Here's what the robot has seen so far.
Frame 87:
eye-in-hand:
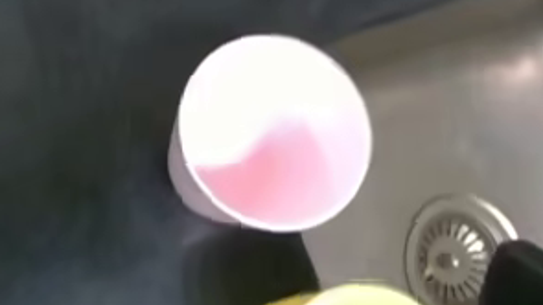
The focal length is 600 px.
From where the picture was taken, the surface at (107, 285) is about 0.28 m away.
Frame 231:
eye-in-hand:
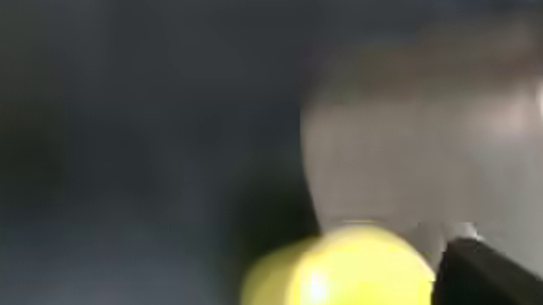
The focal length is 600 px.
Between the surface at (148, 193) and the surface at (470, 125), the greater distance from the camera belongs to the surface at (470, 125).
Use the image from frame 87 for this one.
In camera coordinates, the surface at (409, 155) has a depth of 0.36 m.
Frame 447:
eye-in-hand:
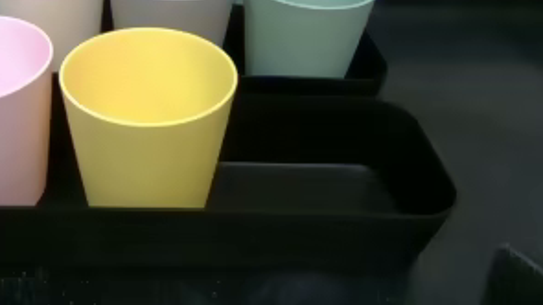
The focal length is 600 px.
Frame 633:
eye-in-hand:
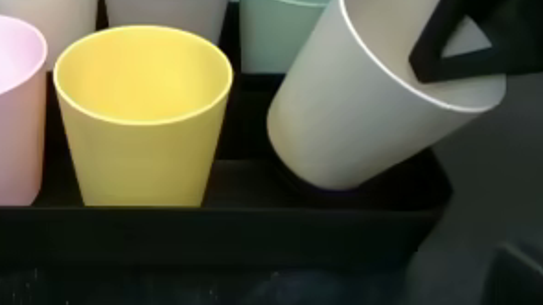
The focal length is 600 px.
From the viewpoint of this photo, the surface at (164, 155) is 0.24 m away.
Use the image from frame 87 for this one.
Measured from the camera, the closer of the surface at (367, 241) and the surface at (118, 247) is the surface at (118, 247).
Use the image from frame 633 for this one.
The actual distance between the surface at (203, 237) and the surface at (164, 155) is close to 0.05 m.
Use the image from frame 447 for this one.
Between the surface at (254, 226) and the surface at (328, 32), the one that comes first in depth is the surface at (254, 226).
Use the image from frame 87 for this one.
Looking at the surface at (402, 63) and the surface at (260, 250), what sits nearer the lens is the surface at (260, 250).
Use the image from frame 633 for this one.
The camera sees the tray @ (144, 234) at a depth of 0.26 m.
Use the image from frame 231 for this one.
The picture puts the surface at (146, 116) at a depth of 0.33 m.
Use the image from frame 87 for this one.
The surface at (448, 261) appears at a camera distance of 0.36 m.
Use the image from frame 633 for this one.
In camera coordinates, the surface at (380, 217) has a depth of 0.27 m.
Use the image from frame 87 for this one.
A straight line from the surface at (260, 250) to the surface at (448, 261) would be 0.11 m long.
